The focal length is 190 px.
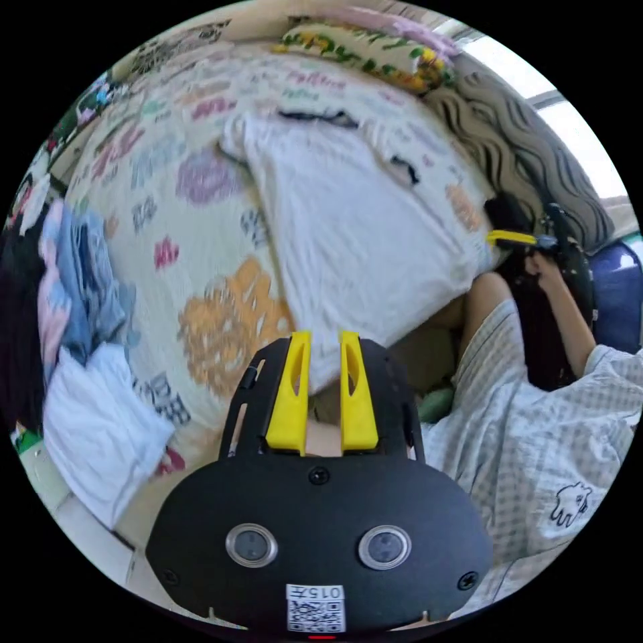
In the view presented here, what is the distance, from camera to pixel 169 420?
196 mm

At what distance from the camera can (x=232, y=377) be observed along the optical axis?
230mm

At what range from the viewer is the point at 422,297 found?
0.32 metres

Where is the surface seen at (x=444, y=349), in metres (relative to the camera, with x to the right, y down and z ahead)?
(0.687, 0.125, 0.937)

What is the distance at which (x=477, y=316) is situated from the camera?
0.36 metres

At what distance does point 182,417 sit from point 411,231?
490 millimetres

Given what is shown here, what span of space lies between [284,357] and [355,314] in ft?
0.65

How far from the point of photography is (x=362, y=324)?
0.28m

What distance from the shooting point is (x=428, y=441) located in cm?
25.0

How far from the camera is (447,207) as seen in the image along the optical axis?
339 mm

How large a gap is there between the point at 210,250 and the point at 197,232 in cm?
3.9

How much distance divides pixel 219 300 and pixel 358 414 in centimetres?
23.2

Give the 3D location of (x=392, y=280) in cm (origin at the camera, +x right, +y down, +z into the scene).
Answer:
(11.4, -7.8, 29.4)

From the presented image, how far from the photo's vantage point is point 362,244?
27.9cm

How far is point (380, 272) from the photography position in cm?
28.8

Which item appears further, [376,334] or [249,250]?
[376,334]

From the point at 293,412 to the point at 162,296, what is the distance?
0.26 m

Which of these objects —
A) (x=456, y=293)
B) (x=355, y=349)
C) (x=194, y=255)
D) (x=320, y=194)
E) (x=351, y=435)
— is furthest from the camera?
(x=456, y=293)

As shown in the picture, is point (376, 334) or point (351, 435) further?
point (376, 334)

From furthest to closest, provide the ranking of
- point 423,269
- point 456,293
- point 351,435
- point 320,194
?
point 456,293 → point 423,269 → point 320,194 → point 351,435

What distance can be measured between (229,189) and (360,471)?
34.7 cm

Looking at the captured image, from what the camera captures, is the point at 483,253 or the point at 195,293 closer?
the point at 195,293

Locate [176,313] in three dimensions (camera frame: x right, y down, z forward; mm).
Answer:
(-198, -20, 207)
